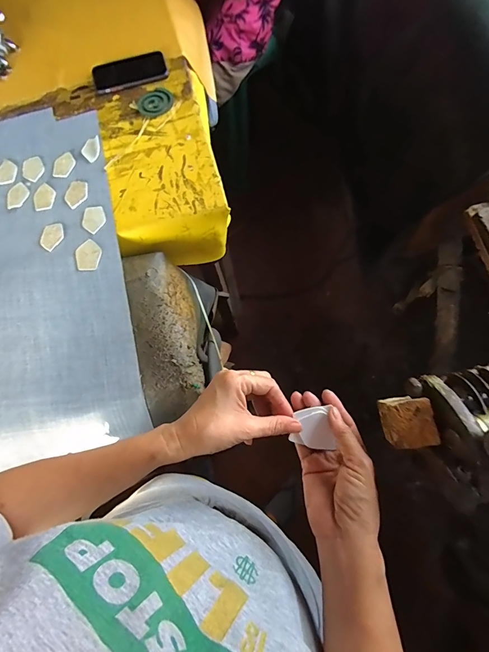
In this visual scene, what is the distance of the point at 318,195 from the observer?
1.334m

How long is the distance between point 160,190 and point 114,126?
7.74 inches

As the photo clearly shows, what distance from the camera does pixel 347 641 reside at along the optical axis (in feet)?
0.867

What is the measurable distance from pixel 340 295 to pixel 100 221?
1054 millimetres

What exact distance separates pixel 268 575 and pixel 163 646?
0.120 metres

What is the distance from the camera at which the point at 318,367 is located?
142.0 cm

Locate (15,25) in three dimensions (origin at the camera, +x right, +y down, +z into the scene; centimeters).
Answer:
(-55.5, -73.0, 80.3)

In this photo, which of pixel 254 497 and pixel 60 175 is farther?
pixel 254 497

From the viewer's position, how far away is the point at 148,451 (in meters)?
0.306

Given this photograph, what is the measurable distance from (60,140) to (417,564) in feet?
4.954

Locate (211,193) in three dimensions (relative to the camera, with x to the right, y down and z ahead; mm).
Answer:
(-58, -231, 576)

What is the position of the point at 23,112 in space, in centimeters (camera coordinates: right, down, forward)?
(-46.6, -45.2, 69.8)

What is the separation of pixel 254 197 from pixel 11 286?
1.102 m

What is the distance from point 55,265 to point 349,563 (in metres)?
0.557

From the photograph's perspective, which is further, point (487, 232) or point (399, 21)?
point (399, 21)

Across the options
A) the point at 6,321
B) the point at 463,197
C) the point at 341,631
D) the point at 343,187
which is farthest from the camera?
the point at 343,187

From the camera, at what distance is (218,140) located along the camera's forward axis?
4.153 ft

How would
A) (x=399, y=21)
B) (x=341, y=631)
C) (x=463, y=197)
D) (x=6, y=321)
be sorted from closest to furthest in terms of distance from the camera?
(x=341, y=631)
(x=6, y=321)
(x=463, y=197)
(x=399, y=21)

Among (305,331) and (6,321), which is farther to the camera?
(305,331)

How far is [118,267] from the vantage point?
537 mm

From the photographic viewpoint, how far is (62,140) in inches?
24.97

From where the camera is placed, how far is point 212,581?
0.245 metres

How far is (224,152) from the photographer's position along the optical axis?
1.320 m
